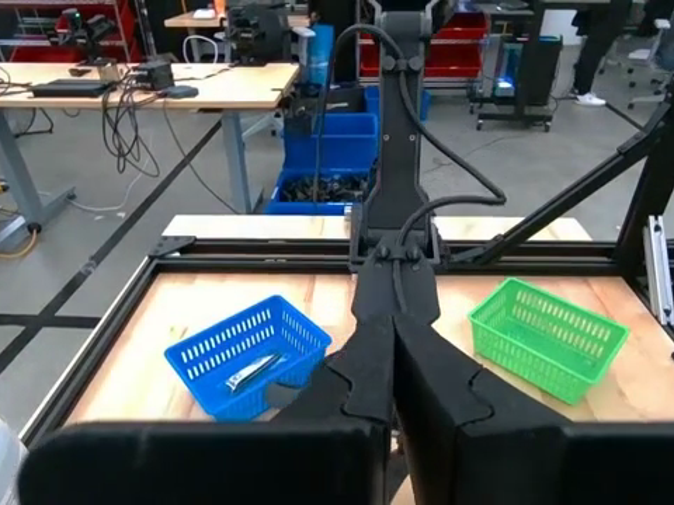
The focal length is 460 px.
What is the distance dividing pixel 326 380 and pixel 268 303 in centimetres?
50.8

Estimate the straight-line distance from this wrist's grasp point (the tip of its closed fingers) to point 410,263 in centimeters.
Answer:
23.1

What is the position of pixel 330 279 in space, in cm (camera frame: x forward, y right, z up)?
(69.6, -0.9, -4.2)

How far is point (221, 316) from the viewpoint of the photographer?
2.070 ft

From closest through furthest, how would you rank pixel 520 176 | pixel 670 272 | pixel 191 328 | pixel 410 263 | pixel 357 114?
pixel 410 263 → pixel 191 328 → pixel 670 272 → pixel 357 114 → pixel 520 176

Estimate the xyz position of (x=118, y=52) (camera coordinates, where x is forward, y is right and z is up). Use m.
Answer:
(3.828, -1.816, 1.667)

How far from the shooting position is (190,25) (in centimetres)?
351.2

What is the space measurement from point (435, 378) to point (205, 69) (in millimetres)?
2492

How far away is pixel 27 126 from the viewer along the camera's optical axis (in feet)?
12.846

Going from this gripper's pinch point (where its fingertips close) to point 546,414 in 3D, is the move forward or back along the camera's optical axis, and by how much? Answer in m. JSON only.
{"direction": "back", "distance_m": 0.051}

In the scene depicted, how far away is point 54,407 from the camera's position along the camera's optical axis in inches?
19.28

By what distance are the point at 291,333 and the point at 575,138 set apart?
368.4 cm

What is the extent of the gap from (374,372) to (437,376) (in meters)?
0.010

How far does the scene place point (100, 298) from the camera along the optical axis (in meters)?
2.005

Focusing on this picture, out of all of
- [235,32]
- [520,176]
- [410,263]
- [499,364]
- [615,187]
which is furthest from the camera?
[520,176]

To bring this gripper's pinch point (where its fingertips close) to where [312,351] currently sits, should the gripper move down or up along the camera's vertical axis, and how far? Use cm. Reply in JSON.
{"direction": "down", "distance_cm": 9.7}

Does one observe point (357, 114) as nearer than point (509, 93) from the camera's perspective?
Yes

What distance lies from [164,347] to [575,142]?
11.987 ft

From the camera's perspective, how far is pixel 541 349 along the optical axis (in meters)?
0.559

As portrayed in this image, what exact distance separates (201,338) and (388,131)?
12.28 inches

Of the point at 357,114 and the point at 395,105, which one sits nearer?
the point at 395,105

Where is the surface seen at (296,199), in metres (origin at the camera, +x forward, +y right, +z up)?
(2.491, -0.216, 0.286)

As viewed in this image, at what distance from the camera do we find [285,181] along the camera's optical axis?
2555 mm

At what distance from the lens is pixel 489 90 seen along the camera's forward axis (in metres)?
3.932

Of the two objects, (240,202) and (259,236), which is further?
(240,202)

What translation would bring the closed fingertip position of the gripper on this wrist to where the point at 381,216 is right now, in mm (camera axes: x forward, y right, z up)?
(304, 27, 53)

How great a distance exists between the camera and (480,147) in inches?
132.86
